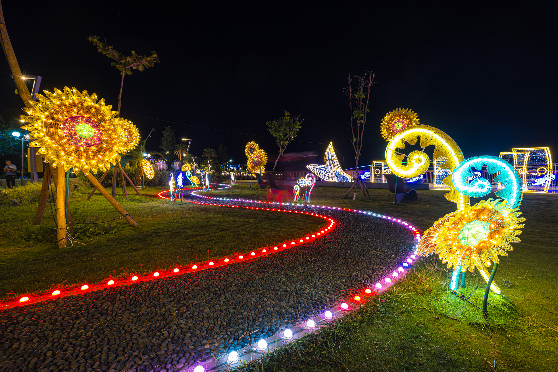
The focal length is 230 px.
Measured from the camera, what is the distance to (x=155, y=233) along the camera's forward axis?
187 inches

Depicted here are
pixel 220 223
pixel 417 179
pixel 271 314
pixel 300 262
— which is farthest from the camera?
pixel 417 179

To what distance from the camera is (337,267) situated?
306 centimetres

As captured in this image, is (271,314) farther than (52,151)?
No

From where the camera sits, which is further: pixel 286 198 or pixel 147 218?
pixel 286 198

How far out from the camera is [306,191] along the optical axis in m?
10.2

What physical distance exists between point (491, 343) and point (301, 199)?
29.1 feet

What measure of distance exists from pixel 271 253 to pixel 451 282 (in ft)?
7.47

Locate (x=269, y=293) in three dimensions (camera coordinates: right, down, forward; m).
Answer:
(-0.10, 1.12, 2.41)

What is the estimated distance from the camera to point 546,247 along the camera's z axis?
12.7 ft

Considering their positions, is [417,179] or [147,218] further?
[417,179]

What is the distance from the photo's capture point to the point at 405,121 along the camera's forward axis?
36.4 feet

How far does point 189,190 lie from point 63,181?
521 inches

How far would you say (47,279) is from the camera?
269cm

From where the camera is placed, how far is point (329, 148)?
68.4 ft

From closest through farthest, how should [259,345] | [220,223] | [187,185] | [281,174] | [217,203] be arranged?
[259,345], [220,223], [217,203], [187,185], [281,174]

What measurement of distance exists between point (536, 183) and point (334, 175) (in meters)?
13.1

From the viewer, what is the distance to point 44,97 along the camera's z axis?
3605 mm

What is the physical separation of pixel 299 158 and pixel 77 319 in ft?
114

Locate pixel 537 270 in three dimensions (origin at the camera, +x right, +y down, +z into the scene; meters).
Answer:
(3.29, 1.08, 2.94)

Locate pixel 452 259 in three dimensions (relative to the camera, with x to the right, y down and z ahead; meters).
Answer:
(1.50, 0.64, 2.01)

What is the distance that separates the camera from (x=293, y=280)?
2715 millimetres

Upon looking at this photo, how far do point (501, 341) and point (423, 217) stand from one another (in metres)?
5.59
